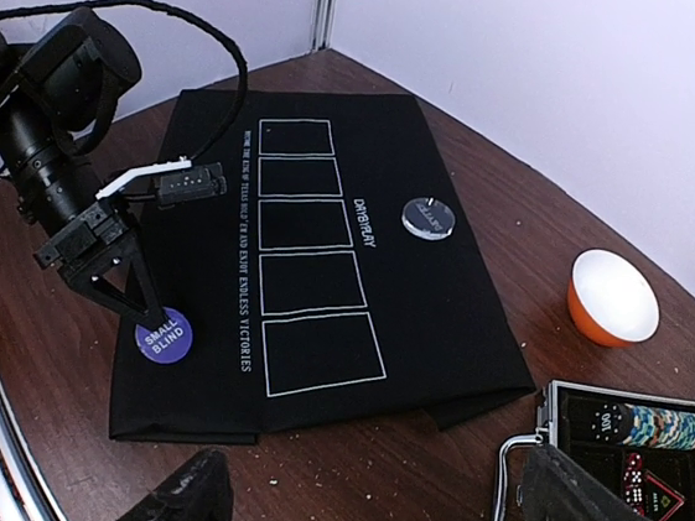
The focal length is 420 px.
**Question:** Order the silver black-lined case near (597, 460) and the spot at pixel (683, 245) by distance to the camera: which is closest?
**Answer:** silver black-lined case near (597, 460)

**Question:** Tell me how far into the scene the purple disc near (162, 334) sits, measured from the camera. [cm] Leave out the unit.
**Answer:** 31.3

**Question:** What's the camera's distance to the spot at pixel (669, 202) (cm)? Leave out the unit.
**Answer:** 45.4

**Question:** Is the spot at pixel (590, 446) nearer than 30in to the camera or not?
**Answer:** yes

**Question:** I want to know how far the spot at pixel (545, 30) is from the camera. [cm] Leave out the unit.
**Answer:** 47.2

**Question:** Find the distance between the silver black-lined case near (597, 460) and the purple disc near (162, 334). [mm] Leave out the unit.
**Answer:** 395

